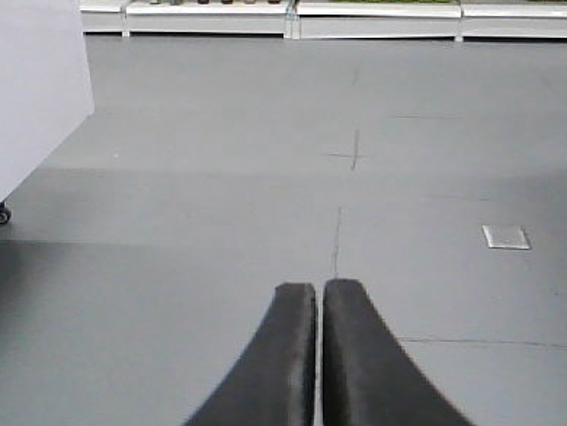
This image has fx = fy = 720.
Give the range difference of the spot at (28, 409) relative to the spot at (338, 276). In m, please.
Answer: -0.37
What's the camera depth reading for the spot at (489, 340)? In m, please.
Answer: 1.59
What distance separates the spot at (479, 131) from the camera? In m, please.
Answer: 2.64
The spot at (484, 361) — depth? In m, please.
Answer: 1.53
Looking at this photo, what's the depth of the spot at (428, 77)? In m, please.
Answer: 3.22
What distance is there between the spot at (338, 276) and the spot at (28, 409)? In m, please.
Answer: 0.76
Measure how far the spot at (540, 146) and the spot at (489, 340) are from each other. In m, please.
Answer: 1.16
